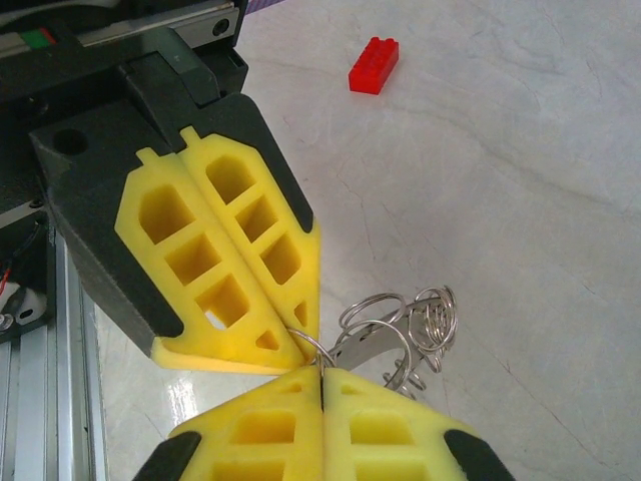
At which pixel can you see a red brick, and how far away, in centimetres? Write 'None' for anything that's not in the picture. (374, 64), 39 centimeters
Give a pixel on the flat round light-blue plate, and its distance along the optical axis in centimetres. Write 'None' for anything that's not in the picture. None
